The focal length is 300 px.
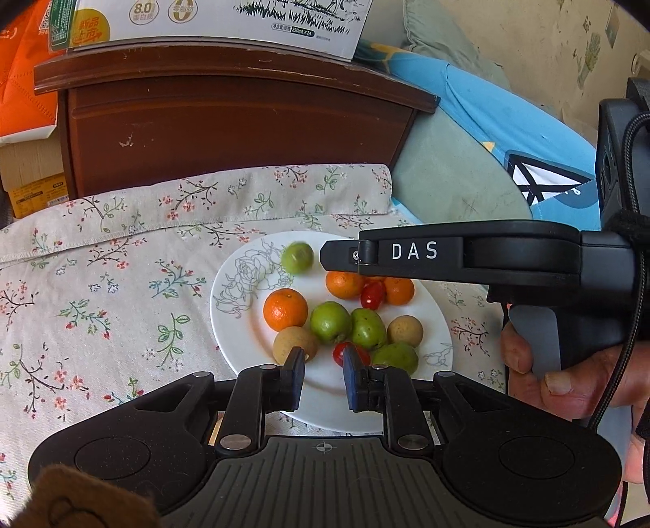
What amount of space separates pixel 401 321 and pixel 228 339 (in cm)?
13.1

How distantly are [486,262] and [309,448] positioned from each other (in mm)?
69

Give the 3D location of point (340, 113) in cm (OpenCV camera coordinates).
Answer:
(1.8, -20.5, 32.9)

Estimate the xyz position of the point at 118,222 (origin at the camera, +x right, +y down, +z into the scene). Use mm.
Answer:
(-197, -55, 234)

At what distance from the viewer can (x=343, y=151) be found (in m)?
0.378

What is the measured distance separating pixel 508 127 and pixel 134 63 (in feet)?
1.335

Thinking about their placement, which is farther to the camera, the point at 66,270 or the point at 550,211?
the point at 550,211

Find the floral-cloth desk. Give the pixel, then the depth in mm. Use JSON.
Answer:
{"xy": [102, 284], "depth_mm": 202}

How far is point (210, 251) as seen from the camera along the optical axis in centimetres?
26.4

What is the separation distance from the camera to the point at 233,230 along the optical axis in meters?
0.297

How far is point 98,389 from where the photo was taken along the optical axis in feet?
0.484

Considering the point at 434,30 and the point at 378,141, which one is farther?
the point at 434,30

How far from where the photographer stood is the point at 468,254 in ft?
0.276

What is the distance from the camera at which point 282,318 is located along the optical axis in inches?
8.10

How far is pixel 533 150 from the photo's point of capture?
0.896 ft

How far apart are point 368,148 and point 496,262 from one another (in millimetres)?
369

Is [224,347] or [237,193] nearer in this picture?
[224,347]

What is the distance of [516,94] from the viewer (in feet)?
2.644
